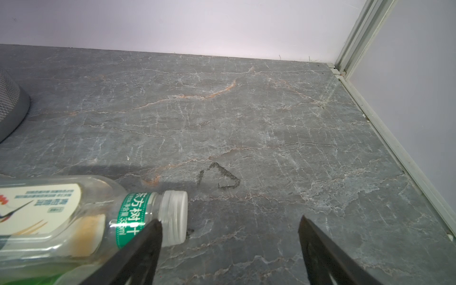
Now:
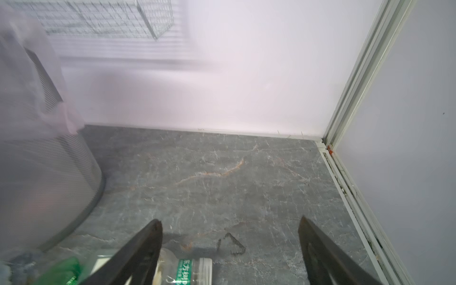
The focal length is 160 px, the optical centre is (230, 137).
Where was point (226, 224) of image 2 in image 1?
[212, 152]
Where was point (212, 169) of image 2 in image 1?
[192, 92]
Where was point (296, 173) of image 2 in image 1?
[306, 95]
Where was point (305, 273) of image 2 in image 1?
[327, 207]
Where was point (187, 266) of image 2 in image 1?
[140, 201]
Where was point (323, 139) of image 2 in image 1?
[335, 65]
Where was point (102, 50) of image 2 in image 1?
out of view
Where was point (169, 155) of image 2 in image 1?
[132, 77]
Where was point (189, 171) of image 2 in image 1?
[159, 94]
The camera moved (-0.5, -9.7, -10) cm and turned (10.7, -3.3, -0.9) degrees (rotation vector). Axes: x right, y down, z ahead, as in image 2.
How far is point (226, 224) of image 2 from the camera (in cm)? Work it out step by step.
In image 1: (212, 152)
Lens distortion: small, but non-square pixels can throw off triangulation
Estimated depth ≈ 30.3 cm
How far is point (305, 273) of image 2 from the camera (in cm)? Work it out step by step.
In image 1: (327, 207)
Lens distortion: small, but non-square pixels can throw off triangulation
Estimated depth ≈ 24.9 cm
